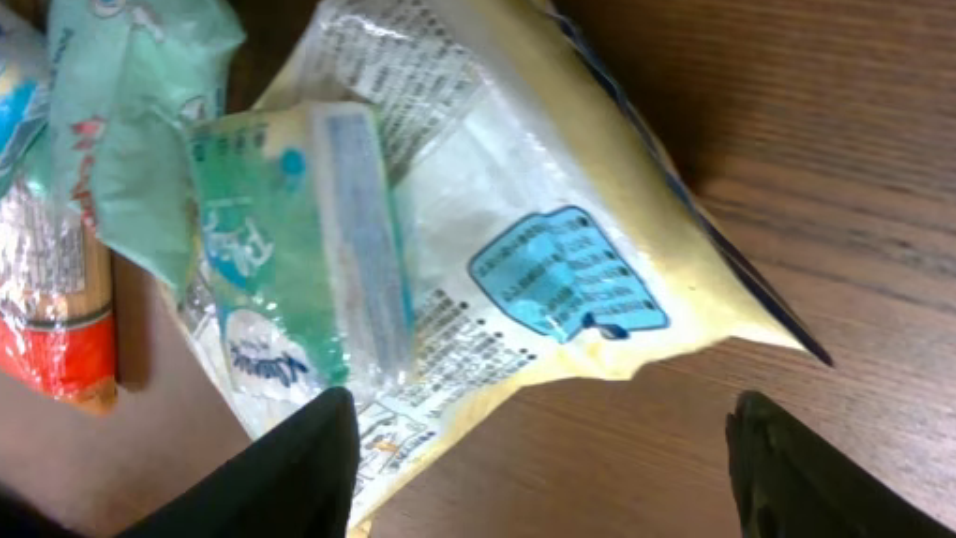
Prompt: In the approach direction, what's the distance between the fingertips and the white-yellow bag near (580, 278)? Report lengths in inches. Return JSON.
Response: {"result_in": 1.8}

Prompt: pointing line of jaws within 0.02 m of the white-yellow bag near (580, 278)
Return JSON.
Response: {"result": true}

